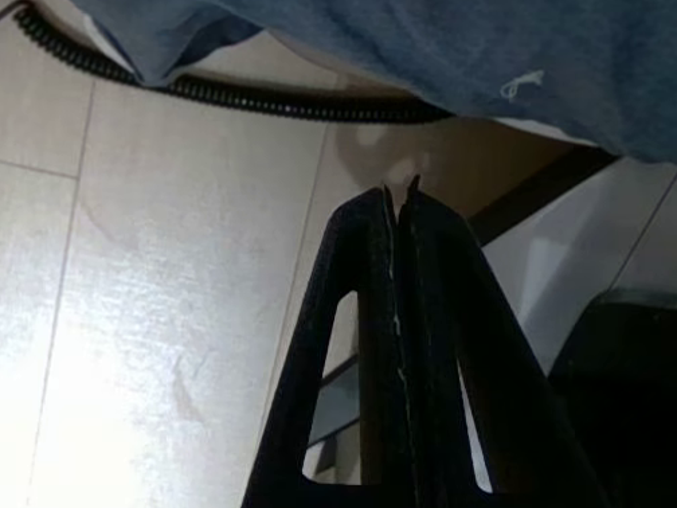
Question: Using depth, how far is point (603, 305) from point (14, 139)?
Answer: 47.2 cm

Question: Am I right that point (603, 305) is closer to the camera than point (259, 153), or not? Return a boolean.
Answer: True

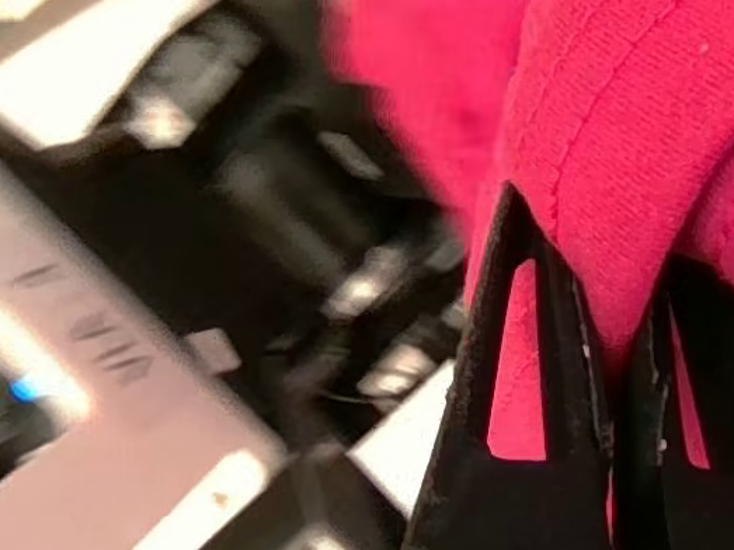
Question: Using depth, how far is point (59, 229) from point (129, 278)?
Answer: 3.5 cm

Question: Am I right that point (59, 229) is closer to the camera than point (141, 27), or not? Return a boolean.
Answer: True

